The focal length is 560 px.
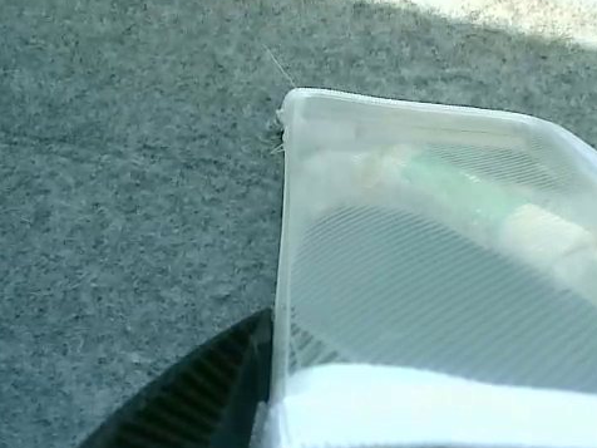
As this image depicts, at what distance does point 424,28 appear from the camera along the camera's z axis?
276mm

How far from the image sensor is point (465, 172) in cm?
25.2

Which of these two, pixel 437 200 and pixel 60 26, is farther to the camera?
pixel 60 26

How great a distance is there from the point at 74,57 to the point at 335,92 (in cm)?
12.7

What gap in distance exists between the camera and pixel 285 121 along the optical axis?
0.270m

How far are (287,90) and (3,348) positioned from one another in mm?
183

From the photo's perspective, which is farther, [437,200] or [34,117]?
[34,117]

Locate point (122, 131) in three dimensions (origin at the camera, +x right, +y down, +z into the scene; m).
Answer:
(-0.085, -0.045, 0.273)

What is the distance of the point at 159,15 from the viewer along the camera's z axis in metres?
0.277

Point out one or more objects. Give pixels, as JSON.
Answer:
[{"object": "single clear mesh pouch", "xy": [454, 284]}]

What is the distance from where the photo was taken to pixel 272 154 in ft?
0.894

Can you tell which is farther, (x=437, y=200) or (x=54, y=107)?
(x=54, y=107)

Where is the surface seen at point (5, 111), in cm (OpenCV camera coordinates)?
(-14.1, -5.4, 27.4)

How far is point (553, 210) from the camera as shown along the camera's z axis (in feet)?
0.799

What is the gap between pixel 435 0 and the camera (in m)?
0.277

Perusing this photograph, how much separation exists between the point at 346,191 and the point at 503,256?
7.0 cm

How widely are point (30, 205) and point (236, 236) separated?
100 millimetres

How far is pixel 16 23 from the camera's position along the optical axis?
0.277m
